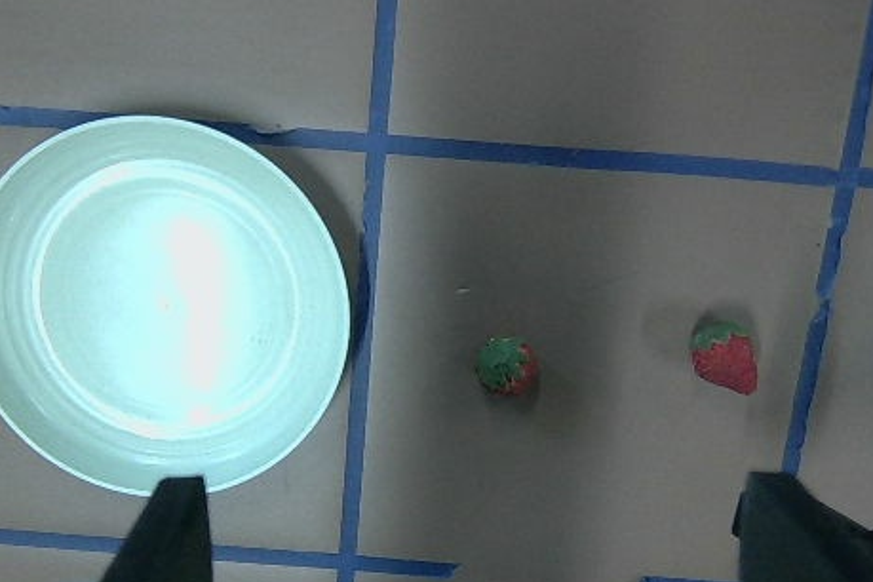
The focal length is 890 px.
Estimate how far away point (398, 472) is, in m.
0.489
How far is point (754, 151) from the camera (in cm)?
44.5
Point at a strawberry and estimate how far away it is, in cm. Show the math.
Position in the image: (721, 347)
Edge pixels: (723, 322), (723, 387)
Span in the image = 387 − 322 = 65 px
Physical span ≈ 3.2 cm
Depth = focal length × physical span / span in the image = 890 × 3.2 / 65 = 43.8 cm
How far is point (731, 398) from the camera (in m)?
0.476
